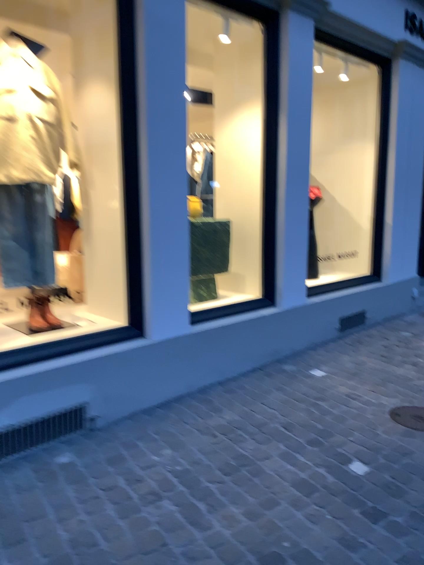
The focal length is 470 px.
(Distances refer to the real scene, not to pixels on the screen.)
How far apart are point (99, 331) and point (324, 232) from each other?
2.46 metres

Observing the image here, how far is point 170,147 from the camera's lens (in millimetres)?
2752

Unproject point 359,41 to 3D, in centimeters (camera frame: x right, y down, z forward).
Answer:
(129, -203, 406)

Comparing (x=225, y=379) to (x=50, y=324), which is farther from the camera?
(x=225, y=379)

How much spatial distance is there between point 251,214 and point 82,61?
5.46 ft

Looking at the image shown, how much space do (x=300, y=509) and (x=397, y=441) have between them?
0.82m

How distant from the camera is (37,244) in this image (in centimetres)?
296

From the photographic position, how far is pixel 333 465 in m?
2.24

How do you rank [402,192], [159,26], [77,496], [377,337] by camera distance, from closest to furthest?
[77,496]
[159,26]
[377,337]
[402,192]

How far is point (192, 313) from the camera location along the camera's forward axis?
129 inches

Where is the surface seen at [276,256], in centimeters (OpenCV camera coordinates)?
(51, -16, 365)

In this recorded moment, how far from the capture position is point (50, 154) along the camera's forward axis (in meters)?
2.80

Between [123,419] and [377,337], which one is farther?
[377,337]

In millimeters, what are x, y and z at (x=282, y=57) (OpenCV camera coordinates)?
(523, -1601, 3428)

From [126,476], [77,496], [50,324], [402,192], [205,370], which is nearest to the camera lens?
[77,496]

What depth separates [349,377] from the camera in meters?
3.31

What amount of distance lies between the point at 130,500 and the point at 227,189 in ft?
8.88

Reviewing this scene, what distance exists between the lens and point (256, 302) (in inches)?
145

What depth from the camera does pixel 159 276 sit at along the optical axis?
2805 mm

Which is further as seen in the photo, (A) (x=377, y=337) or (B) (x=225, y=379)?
(A) (x=377, y=337)

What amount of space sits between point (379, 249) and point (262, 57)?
2296mm

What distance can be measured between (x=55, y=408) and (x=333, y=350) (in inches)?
91.7

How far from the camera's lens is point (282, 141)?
3.51 m
